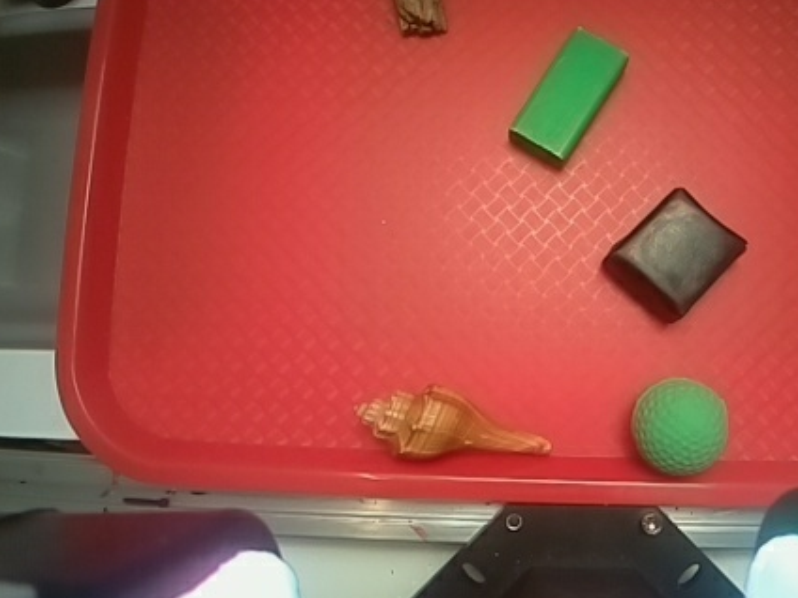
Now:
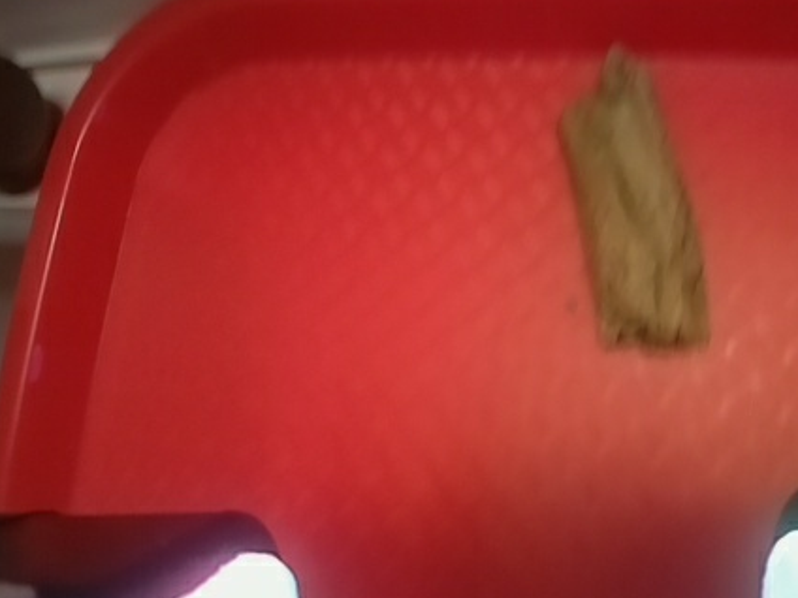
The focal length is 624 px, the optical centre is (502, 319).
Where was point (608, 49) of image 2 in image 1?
out of view
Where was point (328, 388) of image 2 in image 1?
[274, 71]
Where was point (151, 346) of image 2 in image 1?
[172, 66]
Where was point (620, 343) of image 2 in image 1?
[407, 33]
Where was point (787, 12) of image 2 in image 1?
out of view
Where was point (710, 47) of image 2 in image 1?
out of view
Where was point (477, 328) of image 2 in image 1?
[345, 36]
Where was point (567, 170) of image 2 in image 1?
out of view
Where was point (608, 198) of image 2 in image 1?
out of view
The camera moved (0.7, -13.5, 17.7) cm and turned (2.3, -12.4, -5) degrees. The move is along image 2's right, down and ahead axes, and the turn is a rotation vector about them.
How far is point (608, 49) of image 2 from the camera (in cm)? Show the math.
In image 1: out of view, so can't triangulate
Estimated depth ≈ 14.5 cm
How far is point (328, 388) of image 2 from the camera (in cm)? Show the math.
In image 1: (274, 71)
Lens distortion: small
With the camera's turn undone = (274, 71) rotated by (-2.3, 12.4, 5) degrees = (440, 99)
Parallax in y = 99 − 388 = -289 px
Pixels from centre = 99 − 319 = -220 px
Depth = (focal length × move down − pixels from centre × move ahead) / parallax = (624 × (-13.5) − (-220) × 17.7) / (-289) = (-8424 − (-3894)) / (-289) = -4530 / (-289) = 15.7 cm
